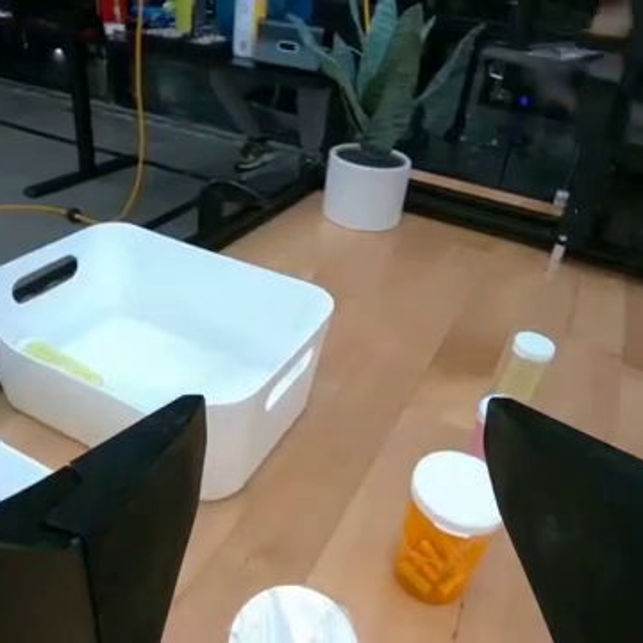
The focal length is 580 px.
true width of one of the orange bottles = 0.04m
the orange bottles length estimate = 0.08m
